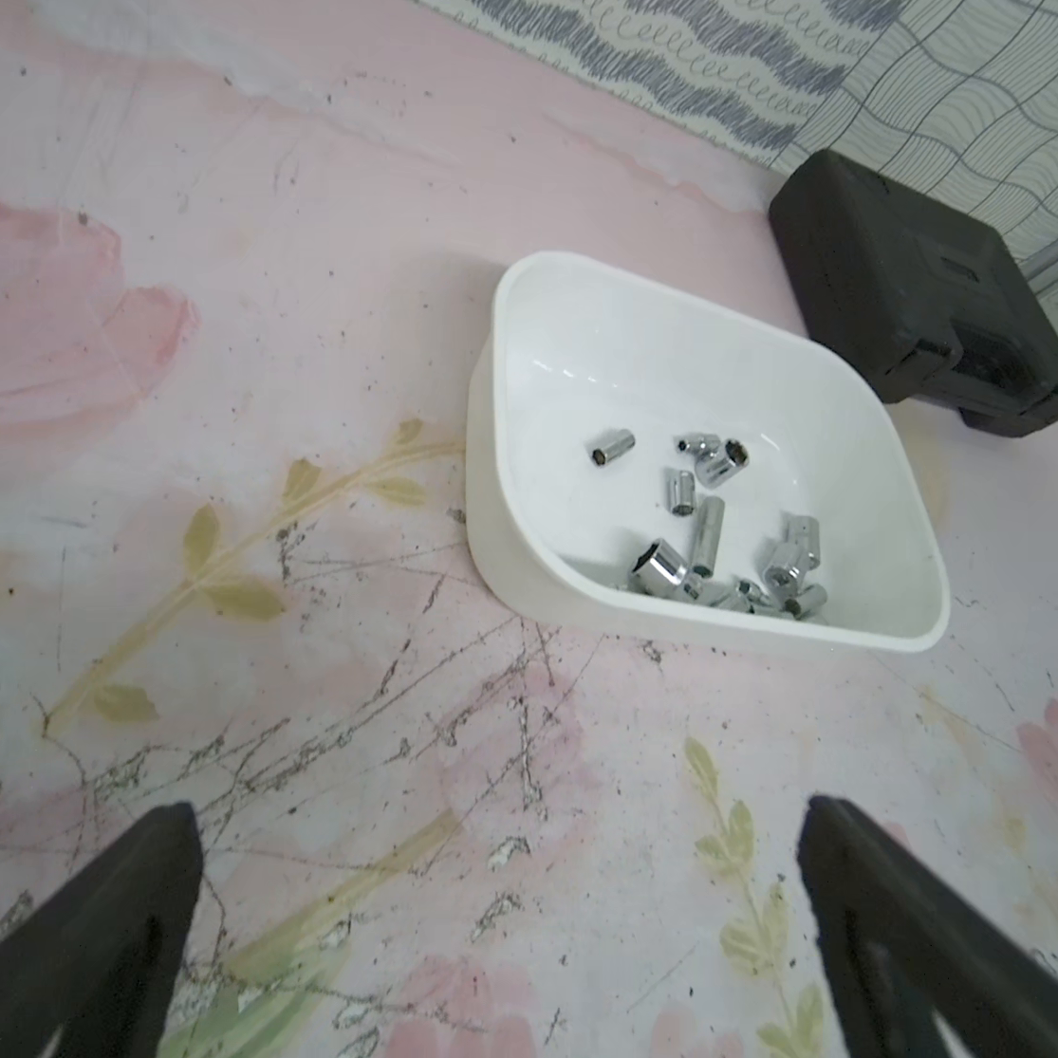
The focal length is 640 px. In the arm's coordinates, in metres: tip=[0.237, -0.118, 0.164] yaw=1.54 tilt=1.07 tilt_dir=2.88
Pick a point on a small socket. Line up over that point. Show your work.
Small socket: at (616, 439)
Spot straight below the gripper: (322, 874)
Offset right in the picture: about 0.135 m
Offset up in the picture: about 0.201 m
Picture right, in the arm's axes = (cos(yaw), sin(yaw)) = (cos(1.54), sin(1.54)) = (0.031, 1.000)
Picture up, in the arm's axes = (-sin(yaw), cos(yaw)) = (-1.000, 0.031)
Move = offset right * picture right + offset up * picture up = 0.135 * (0.031, 1.000) + 0.201 * (-1.000, 0.031) = (-0.197, 0.141) m
New position = tip + move = (0.237, -0.118) + (-0.197, 0.141) = (0.040, 0.023) m
Distance to move = sqrt((-0.197)^2 + 0.141^2) = 0.242 m
Lined up before the move (within 0.02 m)? 0.242 >= 0.02, so no
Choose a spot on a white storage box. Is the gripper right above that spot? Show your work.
White storage box: at (609, 348)
Spot straight below the gripper: (322, 874)
Offset right in the picture: about 0.119 m
Offset up in the picture: about 0.238 m
Picture right, in the arm's axes = (cos(yaw), sin(yaw)) = (cos(1.54), sin(1.54)) = (0.031, 1.000)
Picture up, in the arm's axes = (-sin(yaw), cos(yaw)) = (-1.000, 0.031)
Move = offset right * picture right + offset up * picture up = 0.119 * (0.031, 1.000) + 0.238 * (-1.000, 0.031) = (-0.234, 0.126) m
New position = tip + move = (0.237, -0.118) + (-0.234, 0.126) = (0.003, 0.008) m
Distance to move = sqrt((-0.234)^2 + 0.126^2) = 0.266 m
Lined up (within 0.02 m)? 0.266 >= 0.02, so no
